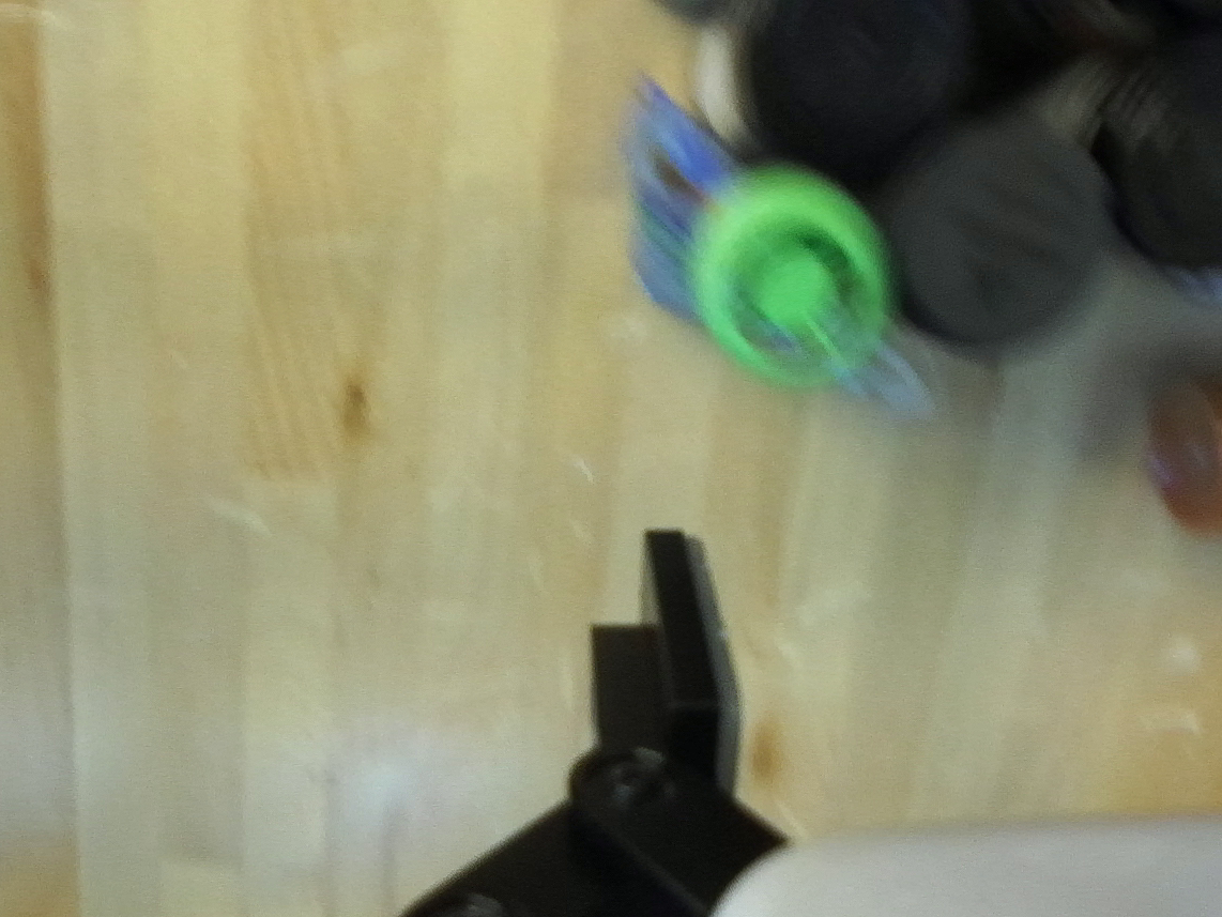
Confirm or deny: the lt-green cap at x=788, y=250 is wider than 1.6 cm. Yes.
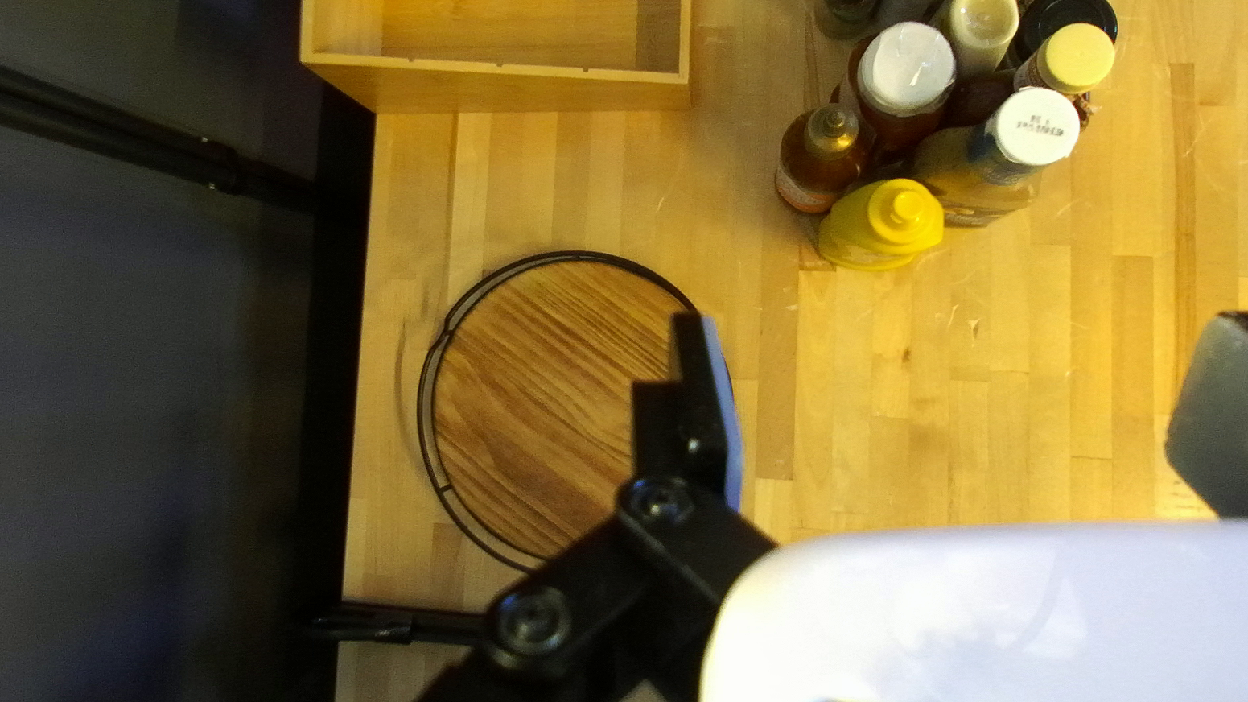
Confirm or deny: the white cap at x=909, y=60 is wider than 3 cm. Yes.
